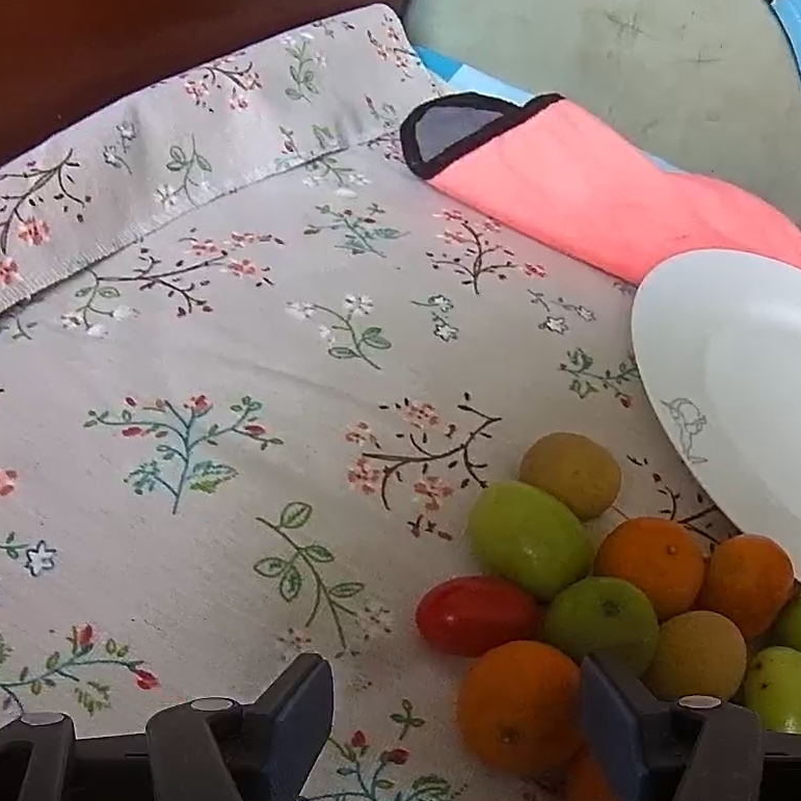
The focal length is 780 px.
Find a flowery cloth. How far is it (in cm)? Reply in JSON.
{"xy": [168, 415], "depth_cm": 22.1}
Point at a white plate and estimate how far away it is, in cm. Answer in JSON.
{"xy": [792, 396], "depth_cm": 30.3}
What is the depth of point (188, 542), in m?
0.197
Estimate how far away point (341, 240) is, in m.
0.294
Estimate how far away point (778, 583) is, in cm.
20.9
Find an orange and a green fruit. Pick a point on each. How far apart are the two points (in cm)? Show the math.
Orange: pixel (514, 710), depth ≈ 16.8 cm
Green fruit: pixel (526, 536), depth ≈ 20.2 cm
Difference in the image plane ≈ 3.7 cm
Depth difference = 20.2 − 16.8 = 3.4 cm
Straight-line distance = √(difference in the image plane² + depth difference²) = √(3.7² + 3.4²) = 5.0 cm
